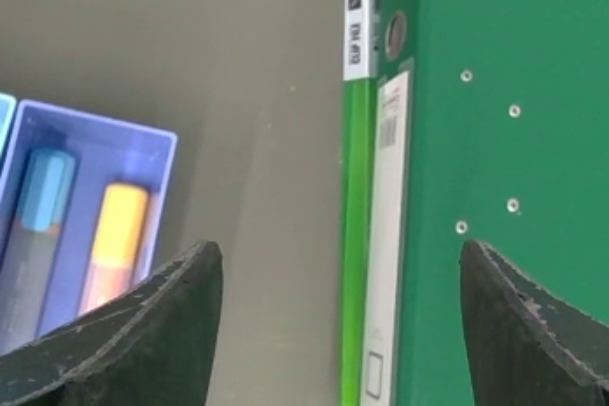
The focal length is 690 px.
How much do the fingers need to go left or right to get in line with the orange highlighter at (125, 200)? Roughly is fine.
Left by 126 mm

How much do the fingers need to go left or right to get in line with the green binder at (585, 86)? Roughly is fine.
Right by 140 mm

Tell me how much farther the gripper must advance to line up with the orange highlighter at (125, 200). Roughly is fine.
About 151 mm

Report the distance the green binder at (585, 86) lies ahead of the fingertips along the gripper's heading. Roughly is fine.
About 214 mm

